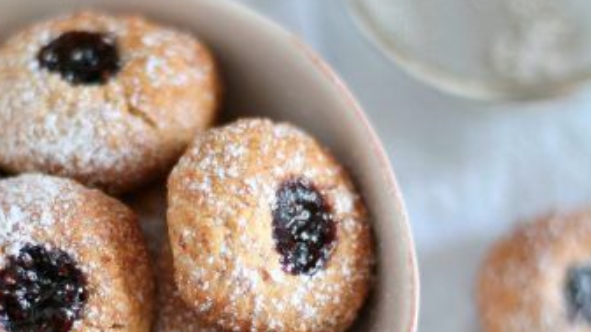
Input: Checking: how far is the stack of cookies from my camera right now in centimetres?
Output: 32.3
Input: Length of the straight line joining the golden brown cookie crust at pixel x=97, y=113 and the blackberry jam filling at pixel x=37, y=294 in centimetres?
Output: 3.9
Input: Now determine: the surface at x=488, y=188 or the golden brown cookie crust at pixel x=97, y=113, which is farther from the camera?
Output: surface at x=488, y=188
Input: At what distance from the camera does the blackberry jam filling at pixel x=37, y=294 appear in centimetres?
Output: 32.4
